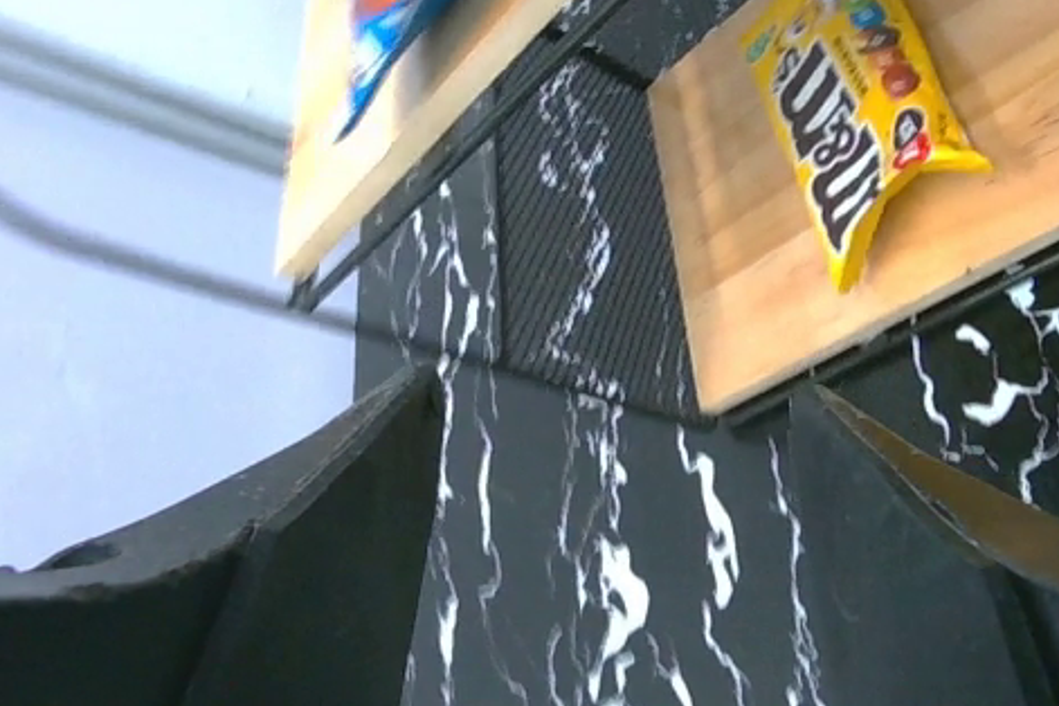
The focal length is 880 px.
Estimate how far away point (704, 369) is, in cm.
31.2
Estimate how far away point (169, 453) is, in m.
0.539
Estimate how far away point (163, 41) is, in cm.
59.2
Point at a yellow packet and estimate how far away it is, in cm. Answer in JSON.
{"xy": [844, 73], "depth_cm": 26.7}
